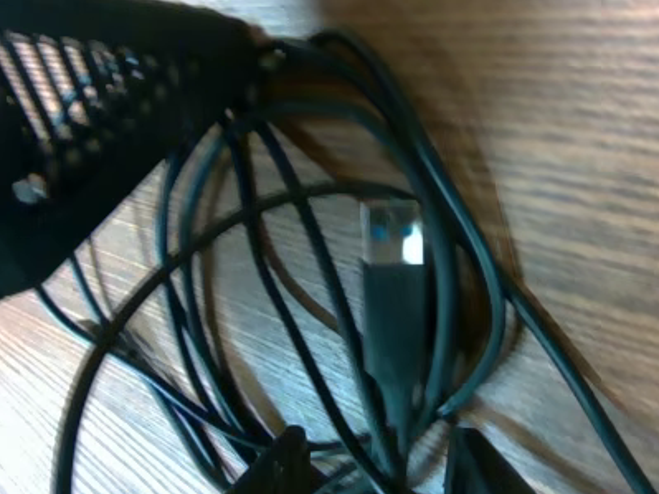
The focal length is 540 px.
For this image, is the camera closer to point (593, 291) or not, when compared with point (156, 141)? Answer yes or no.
Yes

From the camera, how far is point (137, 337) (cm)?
Approximately 22.3 cm

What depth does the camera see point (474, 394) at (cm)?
Approximately 12.3 cm

